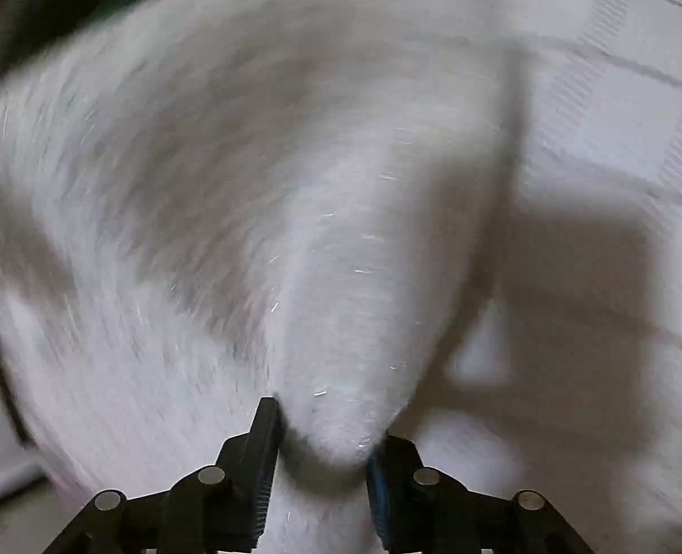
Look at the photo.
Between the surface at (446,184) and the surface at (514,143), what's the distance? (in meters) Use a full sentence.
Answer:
The estimated distance from the surface at (514,143) to the surface at (446,184) is 0.028m.
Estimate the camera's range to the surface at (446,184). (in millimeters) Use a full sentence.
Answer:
The surface at (446,184) has a depth from the camera of 109mm.
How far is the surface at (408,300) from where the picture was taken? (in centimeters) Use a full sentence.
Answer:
From the viewpoint of this photo, the surface at (408,300) is 11.6cm away.
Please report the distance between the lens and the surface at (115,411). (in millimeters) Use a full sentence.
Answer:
The range from the camera to the surface at (115,411) is 235mm.
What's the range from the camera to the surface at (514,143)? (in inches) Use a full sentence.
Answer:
Looking through the camera, the surface at (514,143) is about 3.9in away.
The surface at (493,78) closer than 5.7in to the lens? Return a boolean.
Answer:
True
